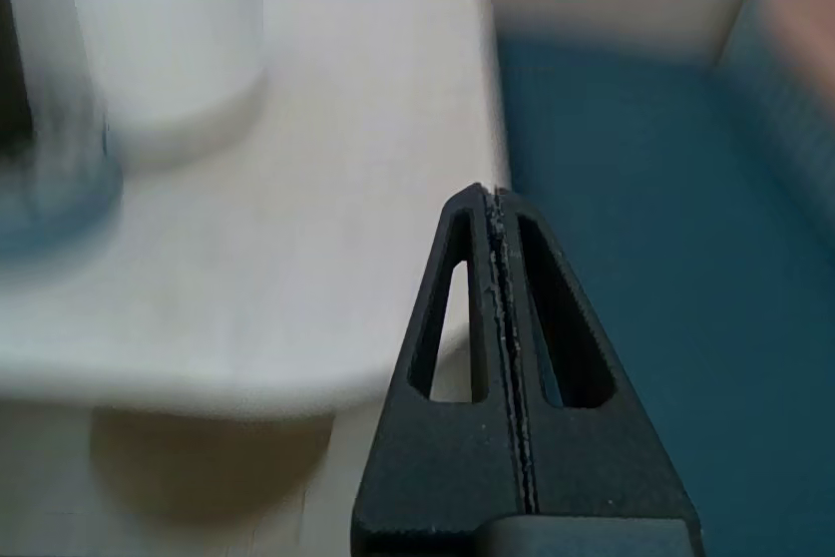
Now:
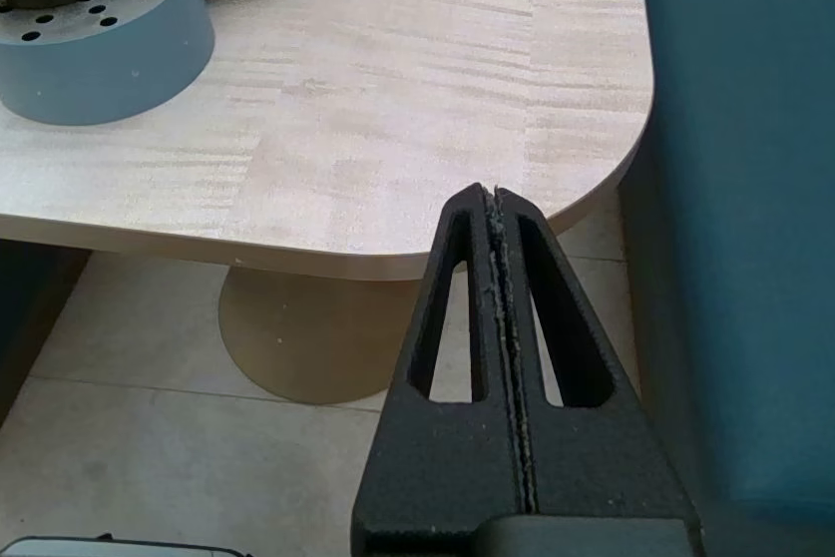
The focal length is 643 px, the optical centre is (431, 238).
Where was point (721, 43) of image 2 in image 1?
[576, 174]
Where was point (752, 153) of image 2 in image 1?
[603, 271]
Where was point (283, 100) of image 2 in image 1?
[186, 239]
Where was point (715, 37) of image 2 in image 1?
[571, 168]
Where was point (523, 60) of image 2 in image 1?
[399, 207]
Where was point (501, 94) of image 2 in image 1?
[380, 237]
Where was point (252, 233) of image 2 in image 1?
[154, 365]
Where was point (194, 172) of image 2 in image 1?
[98, 306]
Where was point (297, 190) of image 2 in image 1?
[197, 324]
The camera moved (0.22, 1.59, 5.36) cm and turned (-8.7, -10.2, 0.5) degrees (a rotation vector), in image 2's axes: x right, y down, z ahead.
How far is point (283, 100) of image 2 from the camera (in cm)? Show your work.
In image 1: (186, 239)
Lens distortion: small
Without the rotation = (186, 239) rotated by (8.7, 10.2, -0.5) degrees = (308, 144)
Disparity in y = 144 - 100 = 44 px
Pixels from centre = 144 - 238 = -94 px
Depth = (focal length * move down - pixels from centre * move ahead) / disparity = (643 * 1.59 - (-94) * 5.36) / 44 = (1022.37 - (-503.84)) / 44 = 1526.21 / 44 = 34.7 cm
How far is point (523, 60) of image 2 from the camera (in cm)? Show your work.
In image 1: (399, 207)
Lens distortion: small
Without the rotation = (399, 207) rotated by (8.7, 10.2, -0.5) degrees = (514, 107)
Disparity in y = 107 - 60 = 47 px
Pixels from centre = 107 - 238 = -131 px
Depth = (focal length * move down - pixels from centre * move ahead) / disparity = (643 * 1.59 - (-131) * 5.36) / 47 = (1022.37 - (-702.16)) / 47 = 1724.53 / 47 = 36.7 cm
